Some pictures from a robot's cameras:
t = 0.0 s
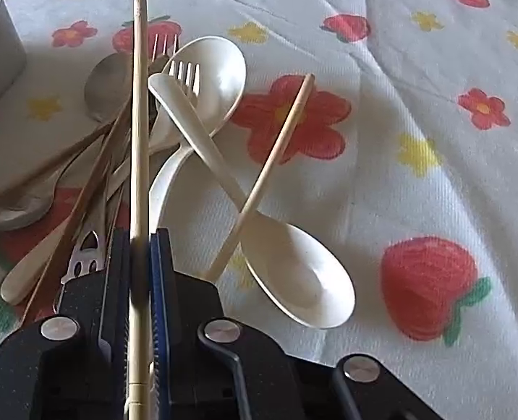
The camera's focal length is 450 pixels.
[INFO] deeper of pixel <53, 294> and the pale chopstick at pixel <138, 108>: pixel <53, 294>
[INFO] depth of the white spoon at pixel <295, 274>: 19 cm
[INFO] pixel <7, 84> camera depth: 26 cm
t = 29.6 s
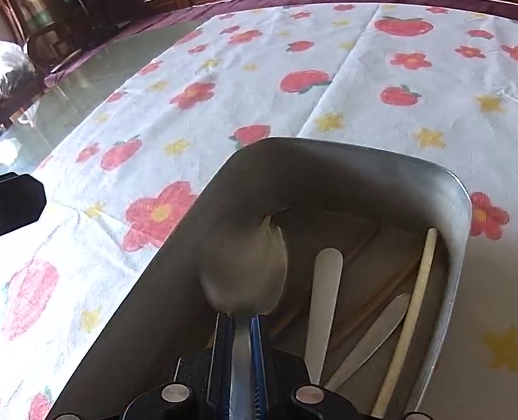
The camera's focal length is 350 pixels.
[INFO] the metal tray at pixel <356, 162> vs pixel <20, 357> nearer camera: the metal tray at pixel <356, 162>
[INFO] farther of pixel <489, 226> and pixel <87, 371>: pixel <489, 226>
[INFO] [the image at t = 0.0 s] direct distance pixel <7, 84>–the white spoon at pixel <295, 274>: 22 cm
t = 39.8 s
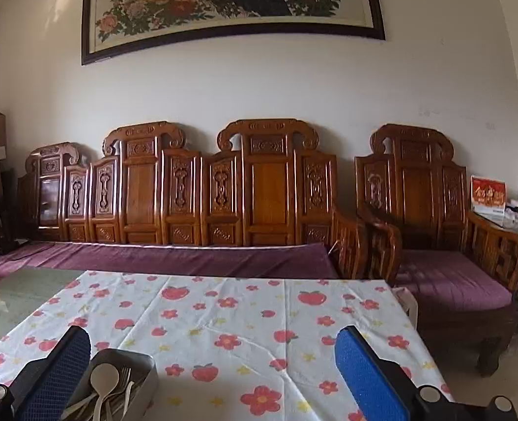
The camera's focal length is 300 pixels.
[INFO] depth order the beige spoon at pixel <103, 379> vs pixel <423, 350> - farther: pixel <423, 350>
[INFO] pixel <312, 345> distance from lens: 59 cm
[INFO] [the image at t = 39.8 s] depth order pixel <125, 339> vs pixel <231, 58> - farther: pixel <231, 58>
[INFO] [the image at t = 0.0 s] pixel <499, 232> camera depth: 20 cm
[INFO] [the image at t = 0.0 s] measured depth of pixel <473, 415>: 15 cm
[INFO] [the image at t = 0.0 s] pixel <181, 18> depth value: 30 cm
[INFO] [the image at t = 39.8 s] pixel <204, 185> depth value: 157 cm
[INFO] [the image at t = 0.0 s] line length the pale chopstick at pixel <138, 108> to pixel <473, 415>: 18 cm
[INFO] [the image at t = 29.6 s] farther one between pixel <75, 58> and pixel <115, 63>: pixel <75, 58>
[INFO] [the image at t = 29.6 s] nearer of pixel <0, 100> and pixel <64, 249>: pixel <64, 249>
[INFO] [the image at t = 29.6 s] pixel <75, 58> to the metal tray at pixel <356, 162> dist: 156 cm
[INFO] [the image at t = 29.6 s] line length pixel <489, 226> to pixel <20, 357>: 33 cm
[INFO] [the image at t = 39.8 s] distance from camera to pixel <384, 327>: 64 cm
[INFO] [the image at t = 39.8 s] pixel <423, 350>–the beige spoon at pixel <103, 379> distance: 66 cm
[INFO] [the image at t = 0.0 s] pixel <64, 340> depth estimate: 7 cm
